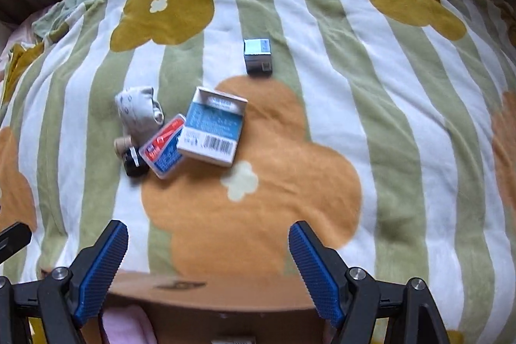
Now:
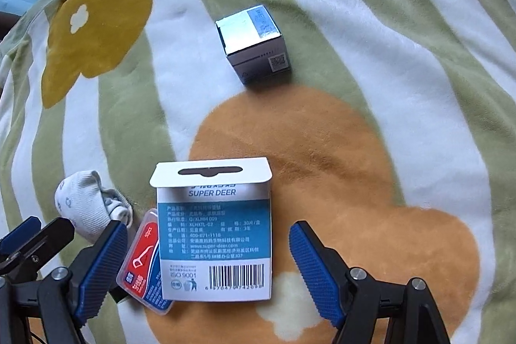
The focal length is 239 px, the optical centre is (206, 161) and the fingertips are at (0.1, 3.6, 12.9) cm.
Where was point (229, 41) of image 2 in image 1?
[247, 50]
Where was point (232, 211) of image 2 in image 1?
[225, 114]
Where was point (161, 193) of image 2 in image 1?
[195, 97]
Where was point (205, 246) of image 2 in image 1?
[208, 126]
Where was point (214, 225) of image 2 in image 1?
[215, 118]
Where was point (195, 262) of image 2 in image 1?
[200, 131]
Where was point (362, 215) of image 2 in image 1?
[287, 141]
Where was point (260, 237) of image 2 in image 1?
[234, 130]
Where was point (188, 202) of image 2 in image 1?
[207, 105]
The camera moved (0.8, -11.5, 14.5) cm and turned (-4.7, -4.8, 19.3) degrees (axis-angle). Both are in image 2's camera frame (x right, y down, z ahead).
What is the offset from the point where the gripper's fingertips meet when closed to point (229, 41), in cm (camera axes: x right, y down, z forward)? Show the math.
In image 1: (247, 50)
Lens distortion: too large to triangulate
Estimated depth ~ 13.6 cm
Right of the camera ~ 1.4 cm
Down from the camera ~ -7.5 cm
Offset = (right, down, depth) - fingertips = (1.4, -7.5, 13.6) - (0.1, 3.6, 12.9) = (1.3, -11.1, 0.7) cm
Between the fingers? no
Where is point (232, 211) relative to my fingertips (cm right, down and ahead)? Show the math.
In image 1: (225, 114)
Lens distortion: small
Corrected for the turn = (225, 114) rotated by (4.7, 4.8, -19.3) degrees = (225, 86)
Parallax in y = 86 - 211 = -125 px
Pixels from centre = 86 - 161 = -75 px
Depth = (focal length * move down - pixels from centre * move ahead) / parallax = (239 * (-11.5) - (-75) * 14.5) / (-125) = (-2748.5 - (-1087.5)) / (-125) = -1661 / (-125) = 13.3 cm
Right of the camera = (x - centre x) * depth / focal length = (232 - 206) * 13.3 / 239 = 1.4 cm
Down from the camera = (y - centre y) * depth / focal length = (211 - 161) * 13.3 / 239 = 2.8 cm
Offset = (right, down, depth) - fingertips = (1.4, 2.8, 13.3) - (0.1, 3.6, 12.9) = (1.3, -0.8, 0.4) cm
Between the fingers? maybe
